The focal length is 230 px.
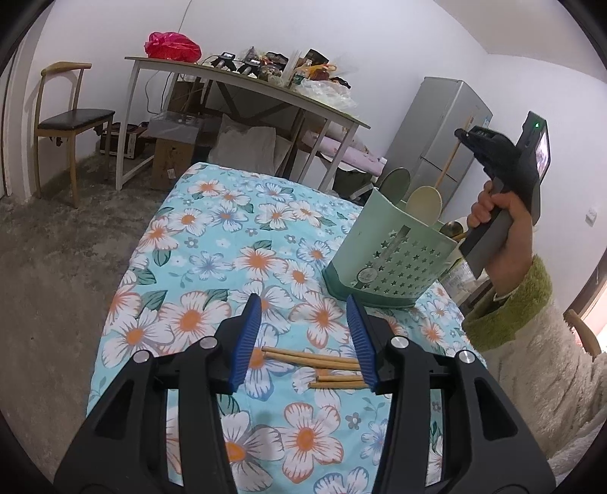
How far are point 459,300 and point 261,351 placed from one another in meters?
1.606

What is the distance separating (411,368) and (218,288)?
19.6 cm

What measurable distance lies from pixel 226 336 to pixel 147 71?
1925 mm

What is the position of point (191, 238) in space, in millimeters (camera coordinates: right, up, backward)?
(-141, 5, -268)

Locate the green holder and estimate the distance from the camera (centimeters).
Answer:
(386, 258), 26.7 centimeters

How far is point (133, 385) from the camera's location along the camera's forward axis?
0.161 ft

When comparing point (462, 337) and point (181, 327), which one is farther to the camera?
point (462, 337)

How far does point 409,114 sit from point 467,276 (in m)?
1.700

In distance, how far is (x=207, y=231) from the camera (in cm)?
29.0

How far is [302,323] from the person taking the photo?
0.764 feet

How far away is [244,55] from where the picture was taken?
1366 millimetres

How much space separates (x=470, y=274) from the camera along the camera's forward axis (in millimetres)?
1298

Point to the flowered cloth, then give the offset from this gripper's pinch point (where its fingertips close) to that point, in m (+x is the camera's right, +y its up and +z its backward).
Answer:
[213,243], offset (-0.114, 0.033, -0.146)

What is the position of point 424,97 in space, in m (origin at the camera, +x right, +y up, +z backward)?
(1.201, 1.450, -1.782)

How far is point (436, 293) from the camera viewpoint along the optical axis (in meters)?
0.410

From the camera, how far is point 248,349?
8.6 centimetres

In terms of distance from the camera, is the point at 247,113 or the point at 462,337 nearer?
the point at 462,337

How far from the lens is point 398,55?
164.8cm

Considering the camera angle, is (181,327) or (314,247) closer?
(181,327)
